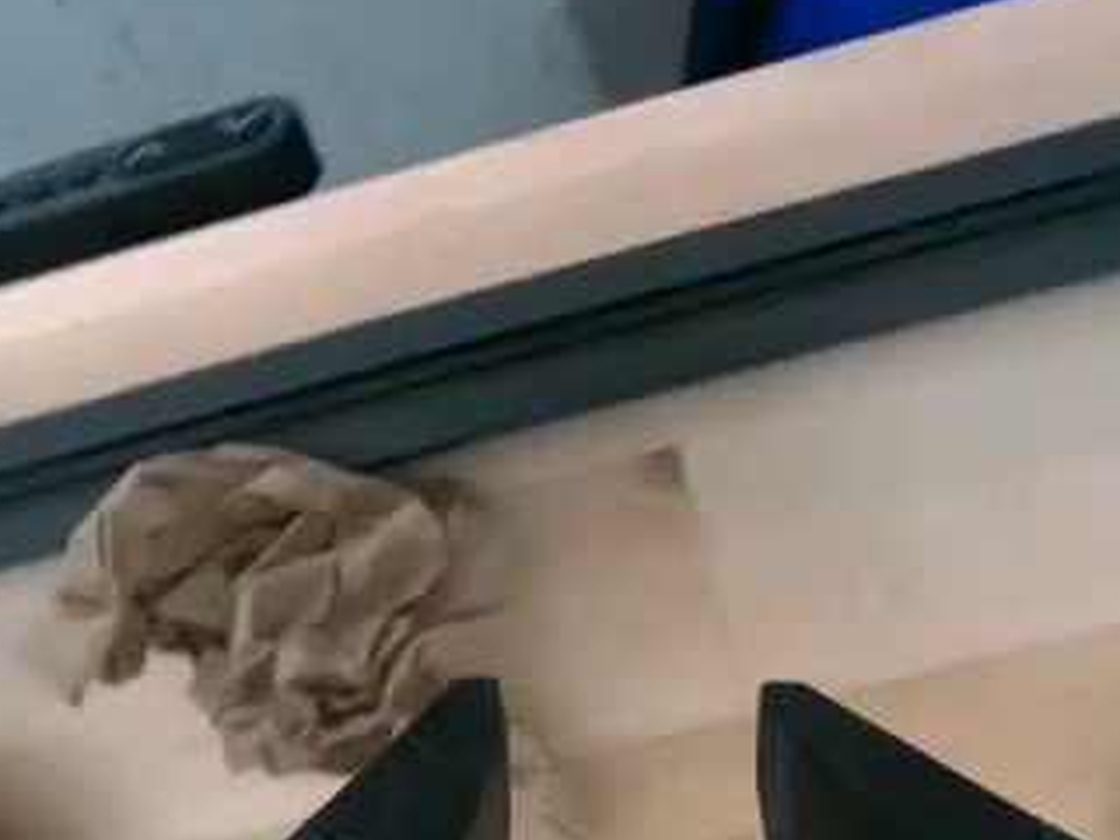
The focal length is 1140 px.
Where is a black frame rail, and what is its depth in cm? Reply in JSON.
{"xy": [568, 299], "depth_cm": 15.9}
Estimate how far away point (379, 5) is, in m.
0.939
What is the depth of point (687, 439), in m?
0.177
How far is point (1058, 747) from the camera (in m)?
0.177
